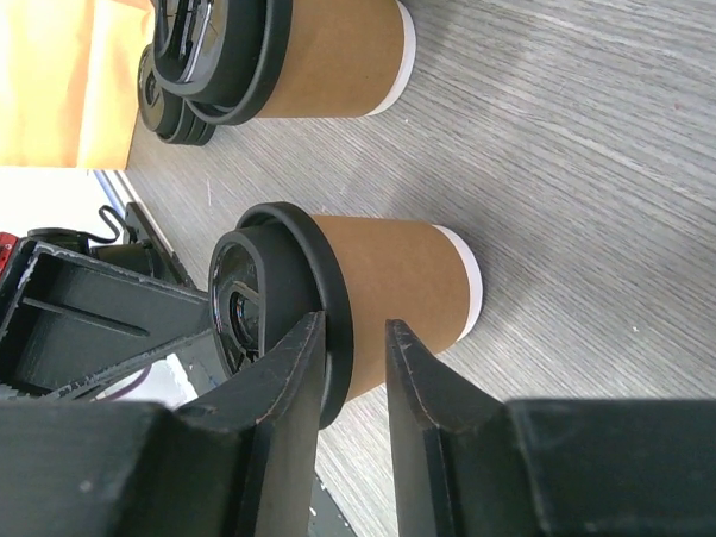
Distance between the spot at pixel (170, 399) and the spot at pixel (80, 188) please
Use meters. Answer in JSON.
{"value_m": 0.417}

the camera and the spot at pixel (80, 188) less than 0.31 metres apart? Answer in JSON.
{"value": false}

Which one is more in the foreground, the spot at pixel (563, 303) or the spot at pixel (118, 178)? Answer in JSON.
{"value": "spot at pixel (563, 303)"}

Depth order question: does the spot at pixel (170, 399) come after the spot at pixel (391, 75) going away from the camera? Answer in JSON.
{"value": true}

